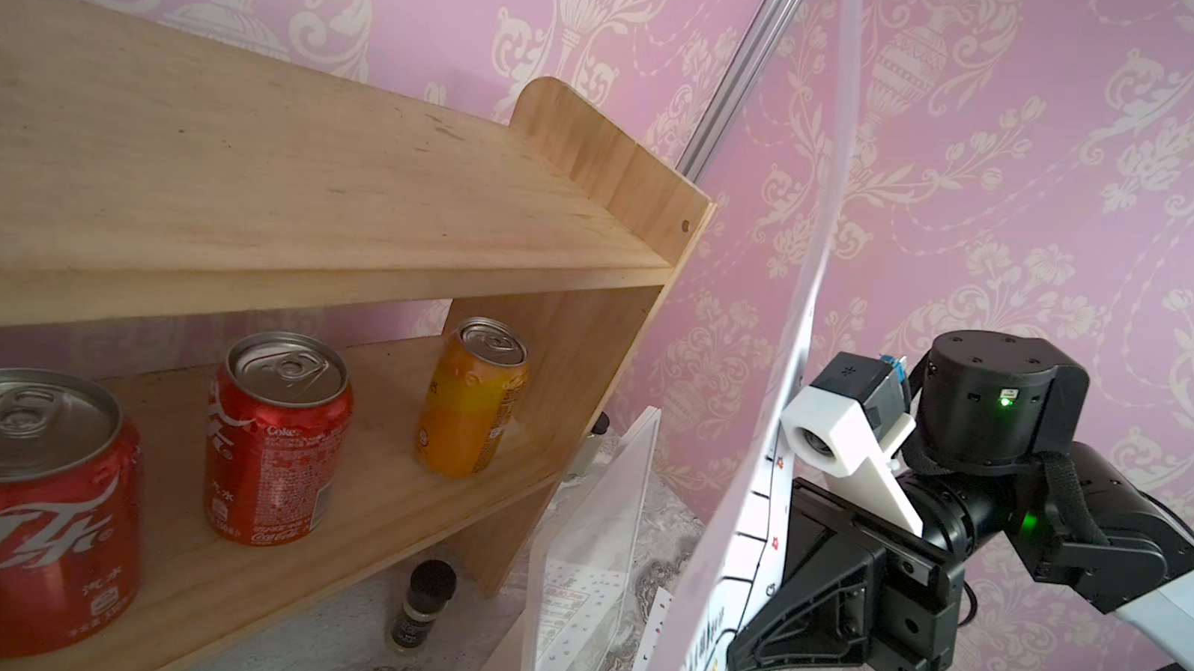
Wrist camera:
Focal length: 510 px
### If you're looking at the orange can @ <478, 377> in the image and want to look at the red can @ <279, 415> next, which way do you shift your gaze, left or right?
left

### In the OpenGL convention, where the camera looks down the negative z axis, which object has the more negative z value, the small dark bottle @ <433, 577> or the red can @ <279, 415>?
the small dark bottle

### To centre the red can @ <279, 415> in the next shot, should the wrist yaw right or left?
left

### If the two were slid sideways, each keeping its distance from the camera, until they overlapped in the picture, which of the small dark bottle @ <433, 577> or the red can @ <279, 415> would be on top?
the red can

